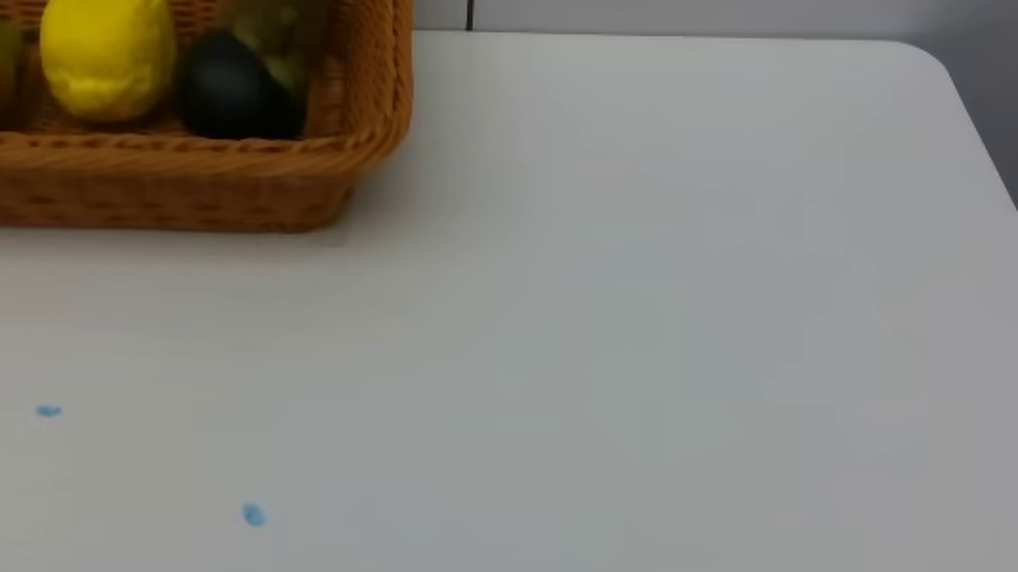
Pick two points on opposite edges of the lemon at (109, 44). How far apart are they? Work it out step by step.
True size ≈ 6.1 cm
Edge pixels: (40, 44), (174, 44)
Apparent size = 174 - 40 = 134 px
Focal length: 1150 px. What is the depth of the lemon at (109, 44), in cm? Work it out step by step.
Distance = focal length · true size / apparent size = 1150 · 6.1 / 134 = 52.4 cm
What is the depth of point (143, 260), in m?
0.53
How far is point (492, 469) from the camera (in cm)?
45.8
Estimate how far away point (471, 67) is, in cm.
64.2
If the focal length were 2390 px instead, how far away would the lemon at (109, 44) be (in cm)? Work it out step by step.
Distance = focal length · true size / apparent size = 2390 · 6.1 / 134 = 108.8 cm
